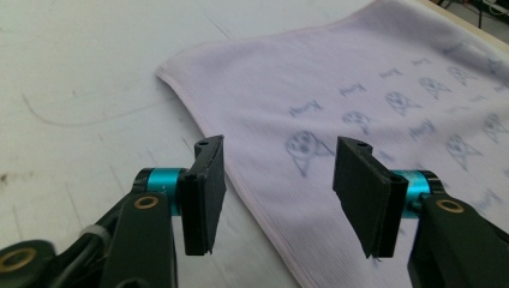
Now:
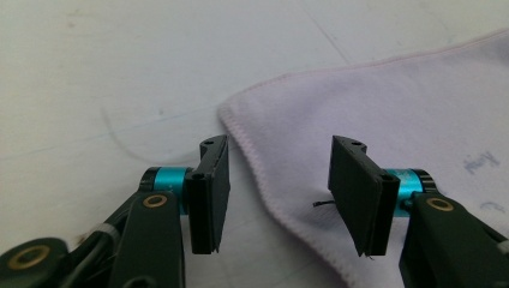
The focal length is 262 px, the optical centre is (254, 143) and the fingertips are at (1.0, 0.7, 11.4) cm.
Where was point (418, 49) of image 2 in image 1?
[308, 25]
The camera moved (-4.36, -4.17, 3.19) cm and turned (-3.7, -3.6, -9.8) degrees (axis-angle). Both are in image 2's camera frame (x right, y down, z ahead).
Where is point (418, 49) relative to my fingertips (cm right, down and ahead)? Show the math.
Match in image 1: (308, 25)
Lens distortion: small
With the camera's turn undone = (308, 25) rotated by (3.7, 3.6, 9.8) degrees = (349, 15)
Parallax in x = 349 − 418 = -69 px
Pixels from centre = 349 − 254 = 95 px
Depth = (focal length × move right − pixels from centre × move ahead) ÷ parallax = (262 × (-4.36) − 95 × 3.19) ÷ (-69) = (-1142.32 − 303.05) ÷ (-69) = -1445.37 ÷ (-69) = 20.9 cm
Right of the camera ≈ 13.2 cm
Down from the camera ≈ -7.6 cm
Offset = (right, down, depth) − fingertips = (13.2, -7.6, 20.9) − (1.0, 0.7, 11.4) = (12.2, -8.3, 9.5) cm
Between the fingers? no
